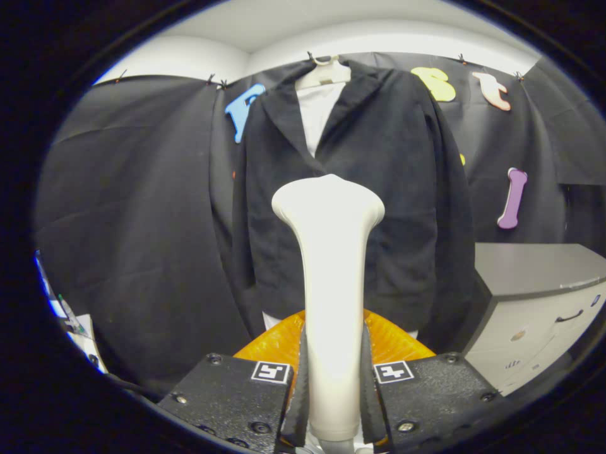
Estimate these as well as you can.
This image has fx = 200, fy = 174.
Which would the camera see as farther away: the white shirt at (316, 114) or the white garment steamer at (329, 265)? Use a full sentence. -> Comparing the white garment steamer at (329, 265) and the white shirt at (316, 114), the more distant object is the white shirt.
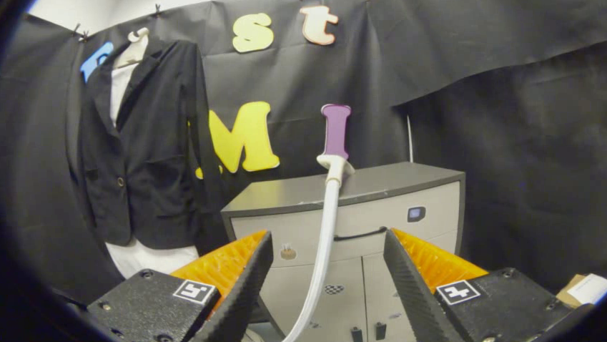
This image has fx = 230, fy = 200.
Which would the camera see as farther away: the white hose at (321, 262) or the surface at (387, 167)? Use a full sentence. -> Comparing the surface at (387, 167) and the white hose at (321, 262), the more distant object is the surface at (387, 167).
